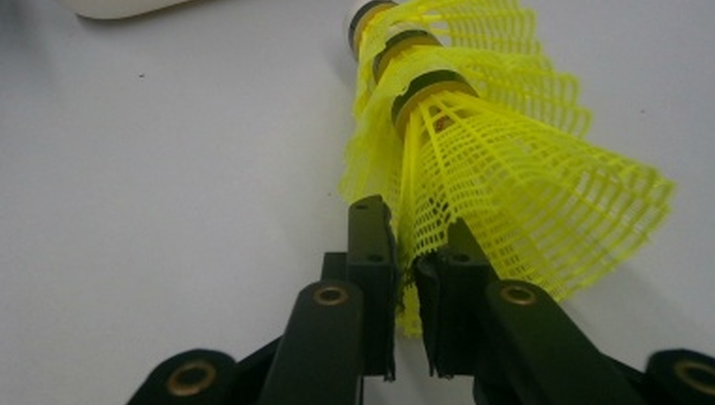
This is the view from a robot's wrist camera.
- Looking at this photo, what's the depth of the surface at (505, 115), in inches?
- 3.8 inches.
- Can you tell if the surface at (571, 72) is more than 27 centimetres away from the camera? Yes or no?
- No
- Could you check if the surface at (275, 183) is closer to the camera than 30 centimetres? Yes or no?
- Yes
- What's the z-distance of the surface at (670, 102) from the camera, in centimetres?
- Somewhere near 16.0 centimetres.
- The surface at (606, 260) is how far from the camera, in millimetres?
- About 122 millimetres.
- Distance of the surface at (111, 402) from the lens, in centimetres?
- That's 10.7 centimetres.
